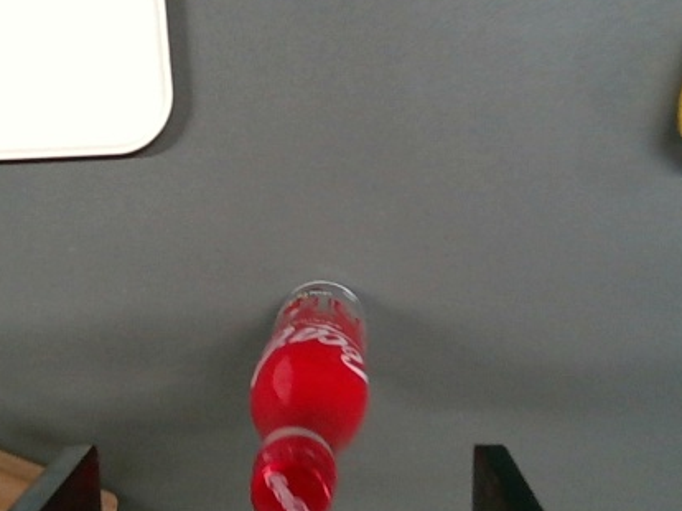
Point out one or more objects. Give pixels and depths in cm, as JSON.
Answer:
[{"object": "bottle", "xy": [312, 399], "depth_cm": 25.7}]

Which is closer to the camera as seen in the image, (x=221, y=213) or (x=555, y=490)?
(x=221, y=213)

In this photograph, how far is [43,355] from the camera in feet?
1.276

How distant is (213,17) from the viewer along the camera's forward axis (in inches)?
13.68

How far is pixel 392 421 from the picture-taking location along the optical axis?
0.399 meters

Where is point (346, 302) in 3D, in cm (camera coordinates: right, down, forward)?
(0.3, 2.6, 36.0)

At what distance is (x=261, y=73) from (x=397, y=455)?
247mm

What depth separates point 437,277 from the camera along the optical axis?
37.9cm

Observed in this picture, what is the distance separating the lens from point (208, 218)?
37.1 centimetres

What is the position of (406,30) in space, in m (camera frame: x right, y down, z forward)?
(0.036, -0.125, 0.350)

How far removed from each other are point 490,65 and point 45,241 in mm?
279

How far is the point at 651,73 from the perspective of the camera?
35.5 centimetres

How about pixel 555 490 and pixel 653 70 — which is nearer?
pixel 653 70

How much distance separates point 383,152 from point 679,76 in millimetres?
170

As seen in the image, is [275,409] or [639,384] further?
[639,384]

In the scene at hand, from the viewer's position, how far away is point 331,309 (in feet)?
1.105

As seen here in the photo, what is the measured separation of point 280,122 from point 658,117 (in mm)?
213

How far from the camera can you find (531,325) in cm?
38.6
